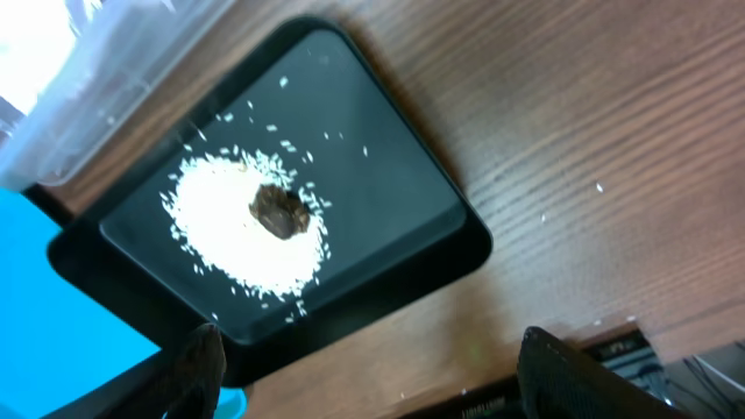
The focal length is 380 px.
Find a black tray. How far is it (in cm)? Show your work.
Position in the image: (410, 239)
Edges: (176, 126), (365, 325)
Span in the image = √((365 - 176)² + (325 - 126)²) = 274 px
Actual span ≈ 19.8 cm
Distance from the camera = focal length × actual span / span in the image = 380 × 19.8 / 274 = 27.5 cm
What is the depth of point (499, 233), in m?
0.283
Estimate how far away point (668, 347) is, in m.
0.329
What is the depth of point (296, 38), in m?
0.222
